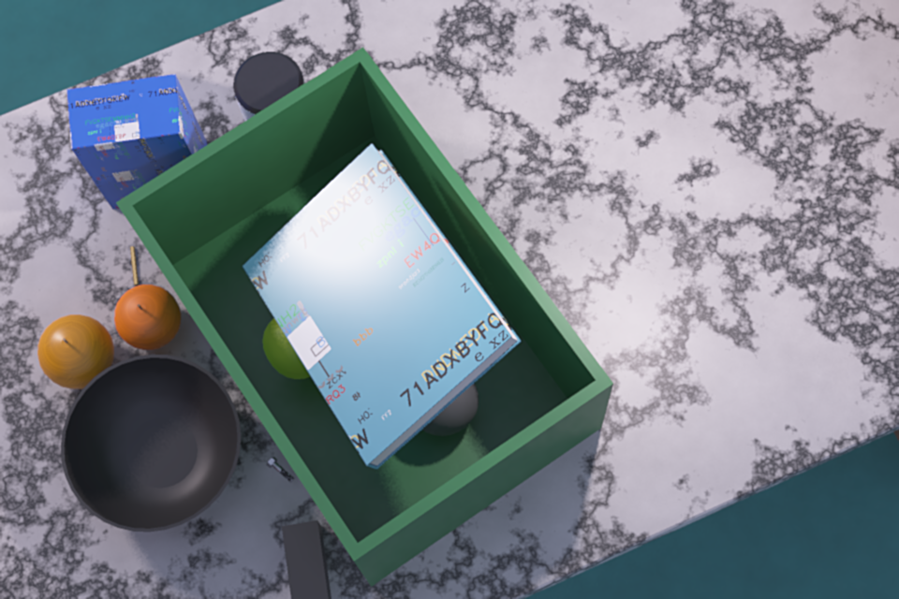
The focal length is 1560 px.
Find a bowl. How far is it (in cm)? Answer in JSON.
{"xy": [150, 443], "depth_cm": 147.4}
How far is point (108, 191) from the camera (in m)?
1.505
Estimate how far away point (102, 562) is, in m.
1.446
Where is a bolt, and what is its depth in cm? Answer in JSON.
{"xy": [279, 469], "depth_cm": 145.9}
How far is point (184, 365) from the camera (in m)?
1.450
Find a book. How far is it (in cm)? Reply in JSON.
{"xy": [378, 307], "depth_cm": 133.9}
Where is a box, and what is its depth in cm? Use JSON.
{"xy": [131, 132], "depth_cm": 140.5}
